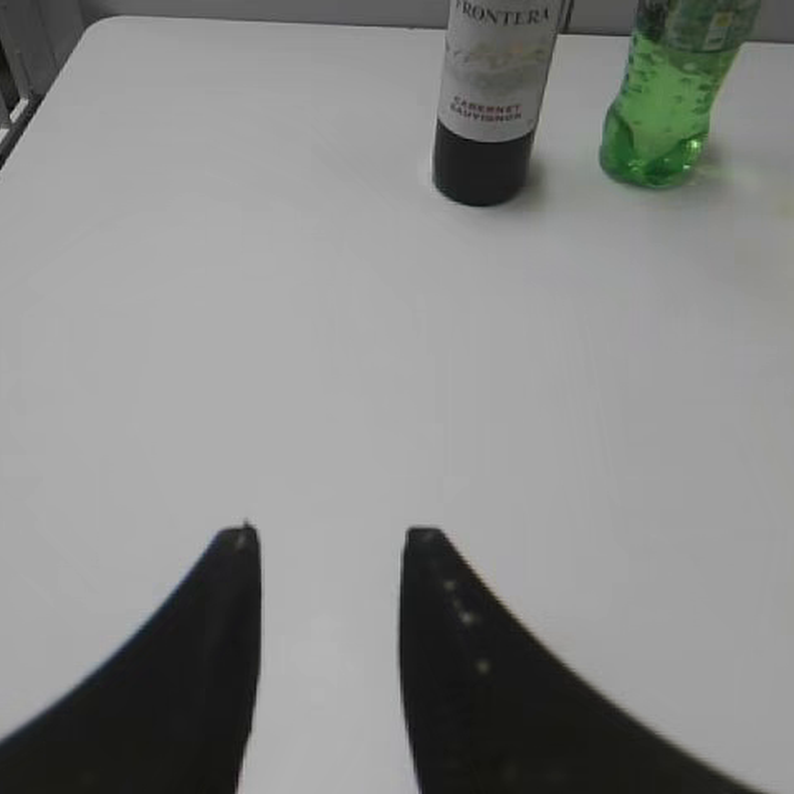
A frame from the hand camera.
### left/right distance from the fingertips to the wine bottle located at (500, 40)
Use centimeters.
right 9.2 centimeters

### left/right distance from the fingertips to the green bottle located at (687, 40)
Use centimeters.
right 20.2 centimeters

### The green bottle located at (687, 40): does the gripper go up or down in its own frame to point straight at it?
up

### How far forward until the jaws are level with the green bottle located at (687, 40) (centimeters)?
39.0 centimeters

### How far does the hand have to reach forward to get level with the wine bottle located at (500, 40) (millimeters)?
357 millimeters

